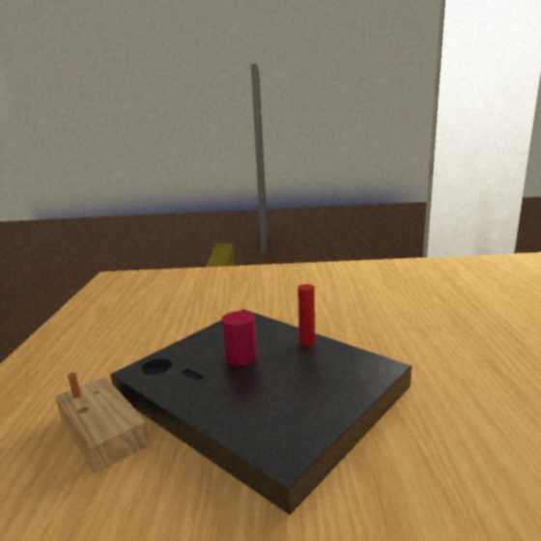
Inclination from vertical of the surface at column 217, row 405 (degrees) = 90°
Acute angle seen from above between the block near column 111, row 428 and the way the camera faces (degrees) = 39°
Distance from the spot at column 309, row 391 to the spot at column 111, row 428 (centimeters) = 15.2 centimeters
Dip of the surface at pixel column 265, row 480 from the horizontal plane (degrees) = 89°
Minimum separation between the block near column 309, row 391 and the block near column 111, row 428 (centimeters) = 0.5 centimeters
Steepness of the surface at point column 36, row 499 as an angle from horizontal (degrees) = 0°
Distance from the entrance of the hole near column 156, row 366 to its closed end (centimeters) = 0.8 centimeters
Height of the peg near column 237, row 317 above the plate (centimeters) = 4.0 centimeters
